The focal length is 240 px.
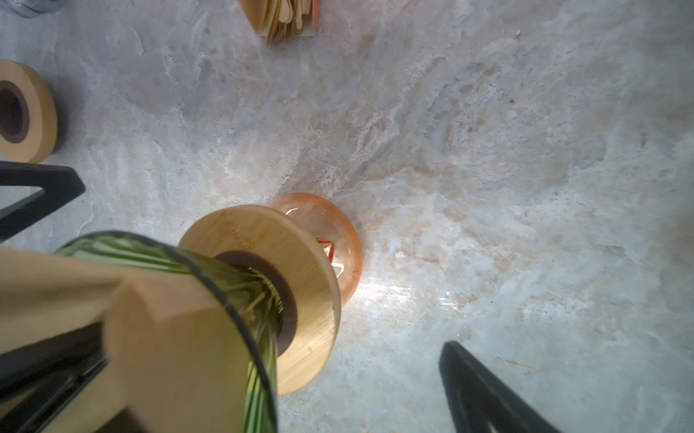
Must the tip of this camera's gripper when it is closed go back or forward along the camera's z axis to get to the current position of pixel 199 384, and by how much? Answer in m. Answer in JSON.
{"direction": "back", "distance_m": 0.034}

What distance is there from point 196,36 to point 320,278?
0.791 feet

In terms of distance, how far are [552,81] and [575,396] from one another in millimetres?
217

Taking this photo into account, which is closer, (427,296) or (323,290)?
(323,290)

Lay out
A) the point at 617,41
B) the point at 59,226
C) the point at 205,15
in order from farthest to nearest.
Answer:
the point at 59,226
the point at 205,15
the point at 617,41

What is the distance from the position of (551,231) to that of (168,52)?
353 mm

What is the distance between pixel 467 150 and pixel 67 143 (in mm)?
425

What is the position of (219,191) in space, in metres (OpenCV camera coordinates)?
(-0.108, -0.023, 0.240)

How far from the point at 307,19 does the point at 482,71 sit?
129mm

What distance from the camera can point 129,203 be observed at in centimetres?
27.3

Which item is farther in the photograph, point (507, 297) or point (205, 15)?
point (205, 15)

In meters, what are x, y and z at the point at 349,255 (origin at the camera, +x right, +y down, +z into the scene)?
(0.017, 0.032, 0.207)

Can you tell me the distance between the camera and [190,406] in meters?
0.057

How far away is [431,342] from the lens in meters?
0.208

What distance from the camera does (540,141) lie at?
0.546 ft

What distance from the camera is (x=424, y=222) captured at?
0.195 m

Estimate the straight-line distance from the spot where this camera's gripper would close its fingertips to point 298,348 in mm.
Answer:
35

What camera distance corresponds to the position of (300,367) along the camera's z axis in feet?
0.411

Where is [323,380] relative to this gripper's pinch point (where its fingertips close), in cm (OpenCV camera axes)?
(-0.4, 10.4, 14.8)

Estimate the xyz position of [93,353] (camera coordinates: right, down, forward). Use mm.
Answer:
(-79, 43, 81)

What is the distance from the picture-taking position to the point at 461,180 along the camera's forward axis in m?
0.183

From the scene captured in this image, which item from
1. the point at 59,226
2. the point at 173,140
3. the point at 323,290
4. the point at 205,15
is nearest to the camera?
the point at 323,290

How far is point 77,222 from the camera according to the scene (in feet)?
0.986

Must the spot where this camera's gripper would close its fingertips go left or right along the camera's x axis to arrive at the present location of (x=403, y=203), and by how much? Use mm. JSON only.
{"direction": "right", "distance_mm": 61}

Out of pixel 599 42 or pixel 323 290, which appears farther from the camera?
pixel 599 42

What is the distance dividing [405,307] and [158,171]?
275mm

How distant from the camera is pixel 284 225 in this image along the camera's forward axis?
0.115 m
